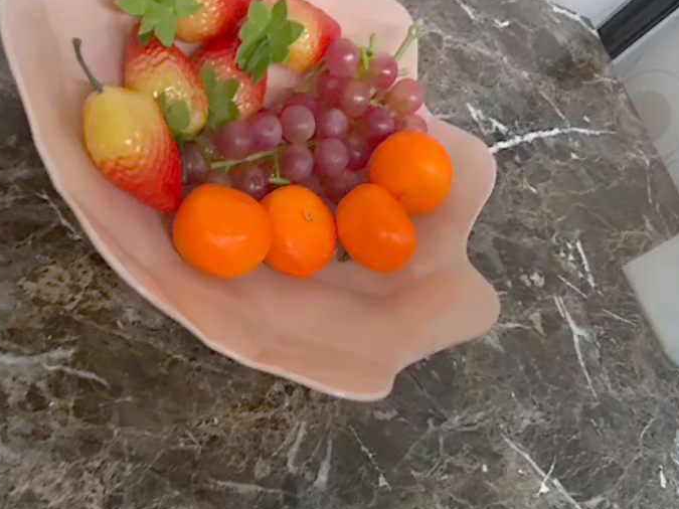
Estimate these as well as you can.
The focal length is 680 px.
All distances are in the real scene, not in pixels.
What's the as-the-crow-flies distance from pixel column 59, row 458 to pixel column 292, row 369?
approx. 4 inches
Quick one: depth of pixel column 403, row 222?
approx. 13 inches
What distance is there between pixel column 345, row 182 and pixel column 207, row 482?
approx. 6 inches
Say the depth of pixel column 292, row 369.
approx. 10 inches
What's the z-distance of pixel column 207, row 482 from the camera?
approx. 11 inches
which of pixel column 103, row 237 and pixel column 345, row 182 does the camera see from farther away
pixel column 345, row 182
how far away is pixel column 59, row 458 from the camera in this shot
approx. 9 inches
